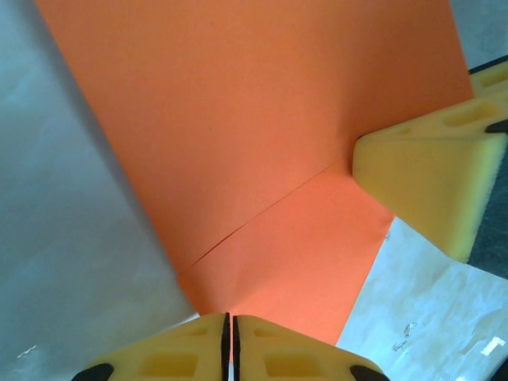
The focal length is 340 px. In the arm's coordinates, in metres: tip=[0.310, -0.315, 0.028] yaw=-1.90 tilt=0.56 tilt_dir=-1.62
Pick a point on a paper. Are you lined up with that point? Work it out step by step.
Paper: pixel (252, 128)
Spot straight below the gripper: (214, 311)
Offset right in the picture: about 0.010 m
Offset up in the picture: about 0.054 m
Picture right, in the arm's axes = (cos(yaw), sin(yaw)) = (cos(-1.90), sin(-1.90)) = (-0.323, -0.946)
Picture up, in the arm's axes = (-sin(yaw), cos(yaw)) = (0.946, -0.323)
Move = offset right * picture right + offset up * picture up = 0.010 * (-0.323, -0.946) + 0.054 * (0.946, -0.323) = (0.048, -0.027) m
New position = tip + move = (0.310, -0.315) + (0.048, -0.027) = (0.358, -0.342) m
Length of the move = sqrt(0.048^2 + (-0.027)^2) = 0.055 m
Lined up (within 0.02 m)? 0.055 >= 0.02, so no
